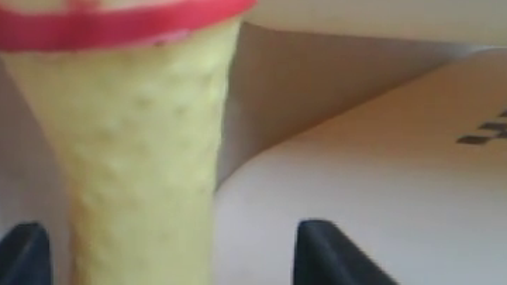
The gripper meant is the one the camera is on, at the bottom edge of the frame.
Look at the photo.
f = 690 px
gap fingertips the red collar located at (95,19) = 2.1 in
